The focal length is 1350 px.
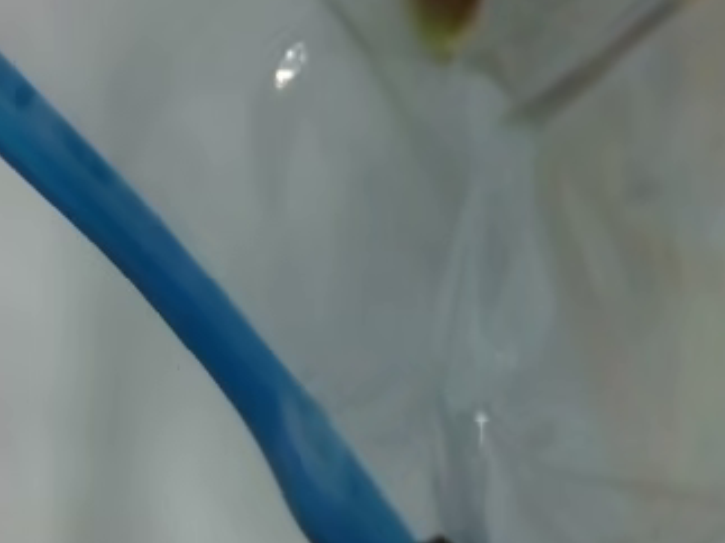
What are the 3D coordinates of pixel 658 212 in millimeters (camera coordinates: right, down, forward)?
(70, -14, 318)

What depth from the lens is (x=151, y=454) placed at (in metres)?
0.564

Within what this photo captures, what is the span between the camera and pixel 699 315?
312 millimetres

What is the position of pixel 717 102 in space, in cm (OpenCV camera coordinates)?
(8.0, -3.8, 30.3)

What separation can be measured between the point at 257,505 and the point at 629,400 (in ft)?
0.675

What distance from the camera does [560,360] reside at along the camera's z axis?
0.345m

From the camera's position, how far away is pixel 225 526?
519 millimetres

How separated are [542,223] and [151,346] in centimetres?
24.7

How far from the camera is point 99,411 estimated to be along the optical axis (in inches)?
23.64

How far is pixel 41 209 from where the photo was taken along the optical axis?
2.049 ft

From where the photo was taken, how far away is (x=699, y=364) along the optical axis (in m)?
0.312

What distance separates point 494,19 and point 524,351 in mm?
87

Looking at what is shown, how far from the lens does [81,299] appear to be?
1.969 ft

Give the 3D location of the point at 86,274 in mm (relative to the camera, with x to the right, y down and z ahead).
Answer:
(-119, 2, 595)

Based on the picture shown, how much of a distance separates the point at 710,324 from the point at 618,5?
79 mm

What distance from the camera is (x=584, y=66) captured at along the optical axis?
13.05 inches

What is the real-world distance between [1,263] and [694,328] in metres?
0.443
